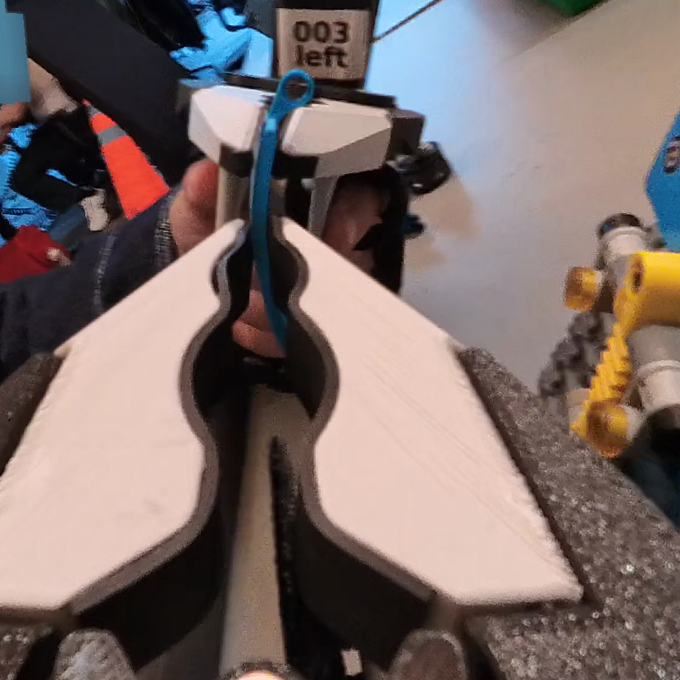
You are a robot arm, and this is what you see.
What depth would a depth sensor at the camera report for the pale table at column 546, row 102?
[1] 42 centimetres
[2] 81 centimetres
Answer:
[1] 42 centimetres
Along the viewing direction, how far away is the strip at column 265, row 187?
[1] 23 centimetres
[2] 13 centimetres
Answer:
[2] 13 centimetres
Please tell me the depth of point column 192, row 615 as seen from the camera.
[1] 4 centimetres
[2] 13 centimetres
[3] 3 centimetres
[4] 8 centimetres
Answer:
[4] 8 centimetres
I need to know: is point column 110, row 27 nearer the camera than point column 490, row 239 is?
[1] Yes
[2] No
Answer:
[2] No
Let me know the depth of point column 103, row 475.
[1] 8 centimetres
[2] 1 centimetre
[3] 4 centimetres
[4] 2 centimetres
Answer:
[1] 8 centimetres
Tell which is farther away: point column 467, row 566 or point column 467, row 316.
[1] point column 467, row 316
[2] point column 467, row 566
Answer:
[1] point column 467, row 316
